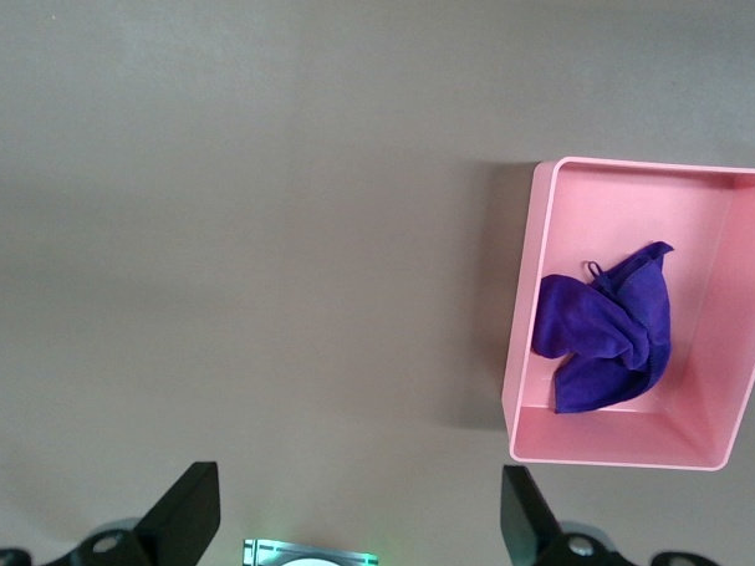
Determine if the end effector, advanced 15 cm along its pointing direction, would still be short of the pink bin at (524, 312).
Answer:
Yes.
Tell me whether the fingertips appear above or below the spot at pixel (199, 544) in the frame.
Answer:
Above.
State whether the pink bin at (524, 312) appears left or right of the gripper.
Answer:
Right.
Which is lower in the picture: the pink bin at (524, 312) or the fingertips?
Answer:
The fingertips.
